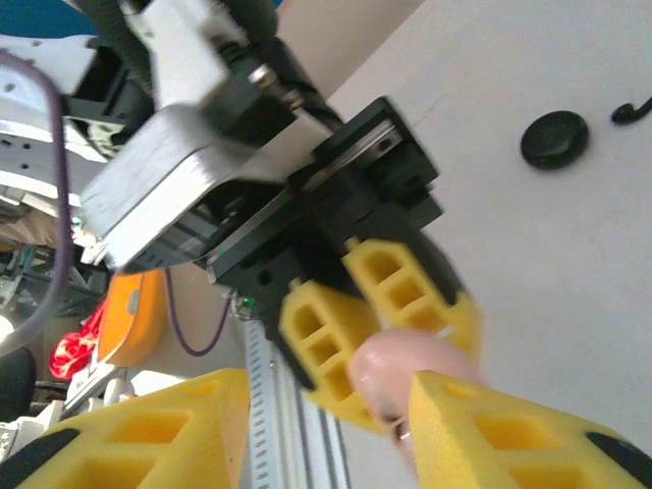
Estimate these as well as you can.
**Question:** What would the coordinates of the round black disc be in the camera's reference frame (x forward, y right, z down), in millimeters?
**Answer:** [306, 178, -79]

